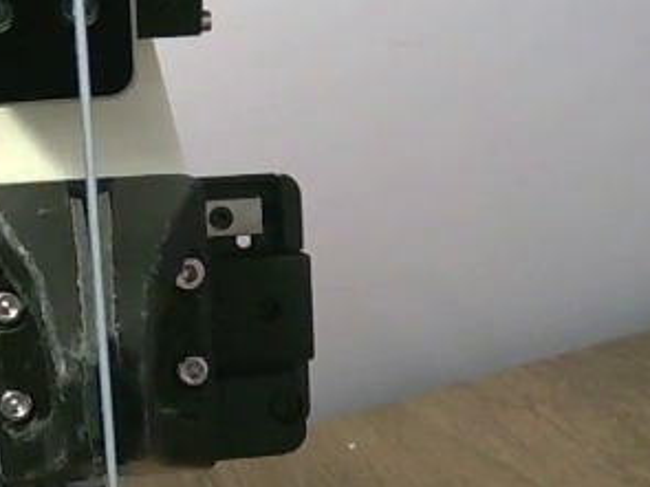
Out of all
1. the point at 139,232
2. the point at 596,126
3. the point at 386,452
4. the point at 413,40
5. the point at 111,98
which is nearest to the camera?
the point at 139,232

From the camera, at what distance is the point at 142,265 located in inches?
5.86

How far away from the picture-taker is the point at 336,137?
2.547ft

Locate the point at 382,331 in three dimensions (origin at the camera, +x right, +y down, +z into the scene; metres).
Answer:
(0.052, 0.084, 0.838)

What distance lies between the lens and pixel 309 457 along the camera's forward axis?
2.328 feet

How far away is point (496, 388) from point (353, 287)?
6.05 inches

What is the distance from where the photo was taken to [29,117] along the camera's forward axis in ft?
0.631

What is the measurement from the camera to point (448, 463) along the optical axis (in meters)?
0.674

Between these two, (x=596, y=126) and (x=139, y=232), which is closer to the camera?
(x=139, y=232)

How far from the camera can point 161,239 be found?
15.8 centimetres

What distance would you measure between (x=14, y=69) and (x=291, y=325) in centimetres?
8.9

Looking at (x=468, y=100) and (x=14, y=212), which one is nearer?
(x=14, y=212)

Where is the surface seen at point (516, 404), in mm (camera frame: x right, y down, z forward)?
(157, 135, 749)

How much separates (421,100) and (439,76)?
2.6 cm

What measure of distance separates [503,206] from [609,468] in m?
0.283

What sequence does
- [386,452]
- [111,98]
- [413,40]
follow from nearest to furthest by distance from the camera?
[111,98], [386,452], [413,40]

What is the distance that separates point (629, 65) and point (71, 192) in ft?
2.513

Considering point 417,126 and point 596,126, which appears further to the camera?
point 596,126

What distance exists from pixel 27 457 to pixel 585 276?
0.792m

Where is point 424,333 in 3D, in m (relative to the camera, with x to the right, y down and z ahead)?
(0.092, 0.087, 0.853)

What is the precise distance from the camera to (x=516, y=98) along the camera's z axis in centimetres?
82.4

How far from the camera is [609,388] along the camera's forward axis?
755 millimetres

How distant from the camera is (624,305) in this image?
0.918m
